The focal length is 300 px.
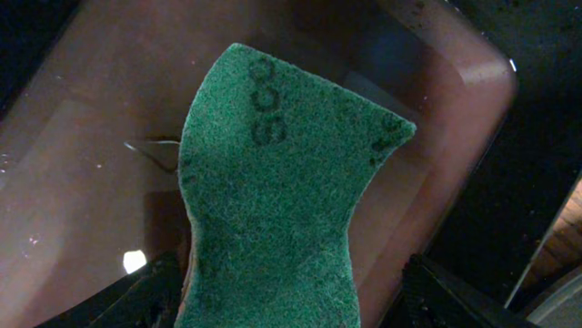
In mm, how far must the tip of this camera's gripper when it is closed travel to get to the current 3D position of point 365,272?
55

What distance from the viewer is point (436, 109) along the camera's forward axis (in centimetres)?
13.7

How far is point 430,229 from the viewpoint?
5.55 inches

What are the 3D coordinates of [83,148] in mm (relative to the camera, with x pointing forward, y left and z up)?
(107, 77, 6)

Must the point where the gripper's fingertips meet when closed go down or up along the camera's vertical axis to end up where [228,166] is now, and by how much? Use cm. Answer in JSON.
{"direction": "up", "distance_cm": 3.3}

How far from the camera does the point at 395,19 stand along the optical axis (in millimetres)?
129

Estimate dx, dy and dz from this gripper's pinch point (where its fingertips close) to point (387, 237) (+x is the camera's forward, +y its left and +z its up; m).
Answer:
(0.041, -0.045, 0.000)

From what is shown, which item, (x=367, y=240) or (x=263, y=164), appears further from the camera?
(x=367, y=240)

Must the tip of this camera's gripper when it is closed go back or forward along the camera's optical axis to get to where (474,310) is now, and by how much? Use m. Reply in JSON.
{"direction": "back", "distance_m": 0.034}

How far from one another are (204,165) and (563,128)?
0.460ft

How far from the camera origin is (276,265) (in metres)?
0.089

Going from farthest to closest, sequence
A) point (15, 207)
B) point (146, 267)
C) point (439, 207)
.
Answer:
point (439, 207)
point (15, 207)
point (146, 267)

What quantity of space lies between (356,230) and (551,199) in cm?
7.4

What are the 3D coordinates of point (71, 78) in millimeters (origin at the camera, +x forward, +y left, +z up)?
(104, 79, 31)

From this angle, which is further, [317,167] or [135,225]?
[135,225]

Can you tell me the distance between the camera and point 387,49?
12.9 centimetres

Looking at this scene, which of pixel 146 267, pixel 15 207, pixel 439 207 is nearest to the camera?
pixel 146 267

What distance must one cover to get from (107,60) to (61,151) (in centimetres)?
3.7

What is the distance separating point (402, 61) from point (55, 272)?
16.3 cm

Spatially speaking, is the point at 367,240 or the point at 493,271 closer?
the point at 493,271

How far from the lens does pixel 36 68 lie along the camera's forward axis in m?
0.101

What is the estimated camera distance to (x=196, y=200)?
0.085 m

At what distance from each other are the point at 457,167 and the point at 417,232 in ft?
0.122

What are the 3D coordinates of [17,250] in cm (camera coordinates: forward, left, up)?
(10.5, 9.9, -3.0)

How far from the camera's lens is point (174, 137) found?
11.3cm

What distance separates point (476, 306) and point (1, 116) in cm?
15.1

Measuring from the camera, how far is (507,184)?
0.414 feet
